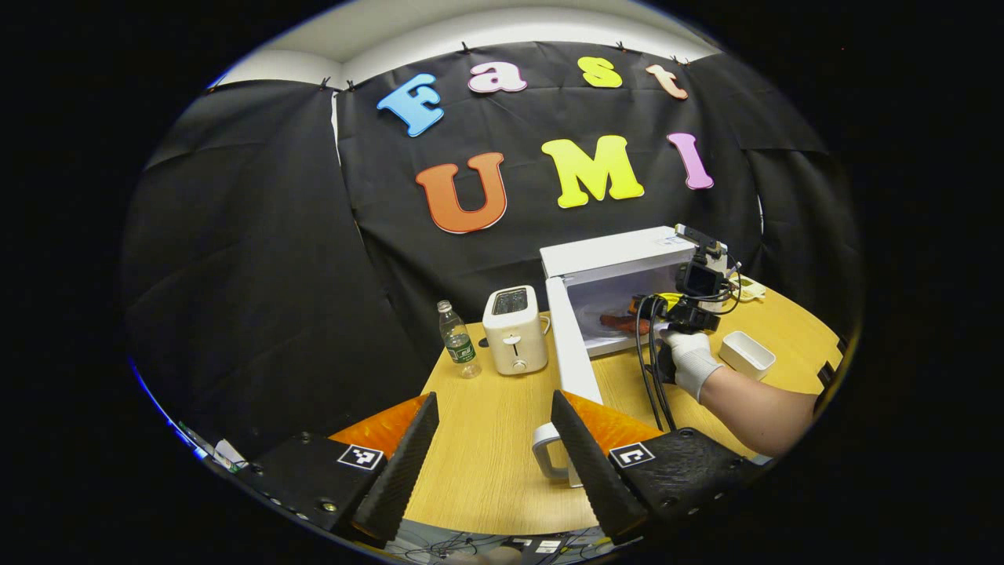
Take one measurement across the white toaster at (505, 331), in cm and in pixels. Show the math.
Actual size ≈ 11.3 cm
Edge pixels: (486, 336), (539, 325)
Apparent size = √((539 − 486)² + (336 − 325)²) = 54 px
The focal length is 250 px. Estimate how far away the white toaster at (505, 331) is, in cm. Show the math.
Depth = focal length × actual size ÷ apparent size = 250 × 11.3 ÷ 54 = 52.3 cm
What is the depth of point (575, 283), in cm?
44.5
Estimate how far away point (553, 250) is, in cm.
64.6
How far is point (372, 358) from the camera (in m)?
0.758
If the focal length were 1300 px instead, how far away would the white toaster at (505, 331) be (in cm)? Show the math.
Depth = focal length × actual size ÷ apparent size = 1300 × 11.3 ÷ 54 = 272.0 cm
